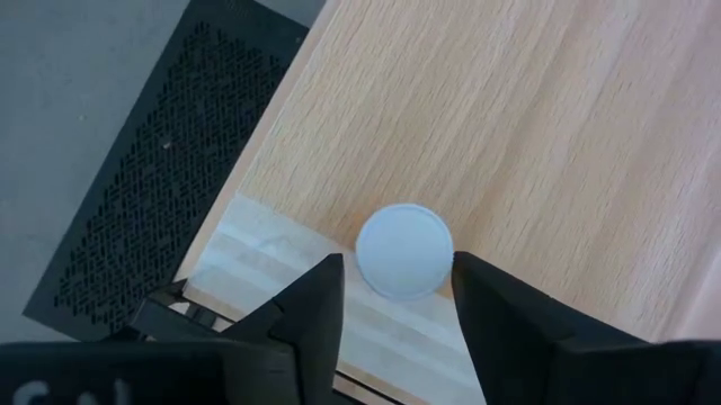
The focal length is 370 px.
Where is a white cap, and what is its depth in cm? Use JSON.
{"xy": [403, 243], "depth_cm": 9.4}
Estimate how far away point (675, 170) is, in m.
0.163
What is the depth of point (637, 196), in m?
0.161
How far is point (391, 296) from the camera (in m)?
0.095
